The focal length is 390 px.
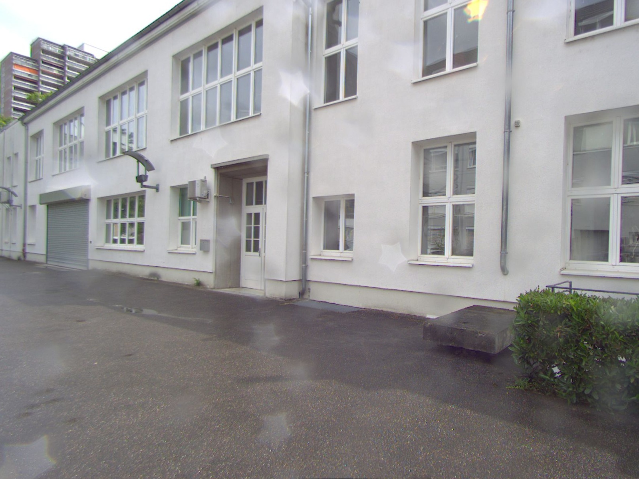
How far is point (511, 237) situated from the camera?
6.62 meters

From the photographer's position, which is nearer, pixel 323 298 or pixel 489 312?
pixel 489 312

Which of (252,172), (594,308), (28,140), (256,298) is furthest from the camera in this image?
(28,140)

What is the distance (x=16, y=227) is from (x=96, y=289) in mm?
21007

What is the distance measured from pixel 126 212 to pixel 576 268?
16088mm

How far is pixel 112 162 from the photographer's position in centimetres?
1686

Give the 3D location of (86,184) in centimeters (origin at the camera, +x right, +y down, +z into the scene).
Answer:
(-1054, -241, 1862)

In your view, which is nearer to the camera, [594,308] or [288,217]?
[594,308]

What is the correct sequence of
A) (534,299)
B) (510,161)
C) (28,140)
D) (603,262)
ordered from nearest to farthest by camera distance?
(534,299) → (603,262) → (510,161) → (28,140)

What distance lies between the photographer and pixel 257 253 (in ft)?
38.7

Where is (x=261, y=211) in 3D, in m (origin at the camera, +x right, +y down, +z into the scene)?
(-1.68, -0.79, 11.62)

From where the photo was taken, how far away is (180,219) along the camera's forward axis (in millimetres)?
13849

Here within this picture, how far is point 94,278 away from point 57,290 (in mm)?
3205

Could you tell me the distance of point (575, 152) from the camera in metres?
6.76

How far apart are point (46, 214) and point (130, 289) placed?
16.0m

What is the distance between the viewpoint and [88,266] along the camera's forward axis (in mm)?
17934

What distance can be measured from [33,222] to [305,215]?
23.9m

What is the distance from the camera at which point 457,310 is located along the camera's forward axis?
6.90m

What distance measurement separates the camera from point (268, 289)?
10.1m

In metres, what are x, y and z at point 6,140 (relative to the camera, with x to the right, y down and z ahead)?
(-21.92, -6.66, 29.12)

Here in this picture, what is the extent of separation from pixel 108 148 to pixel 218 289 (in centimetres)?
1079

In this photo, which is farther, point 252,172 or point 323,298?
point 252,172

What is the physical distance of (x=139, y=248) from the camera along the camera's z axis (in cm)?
1503
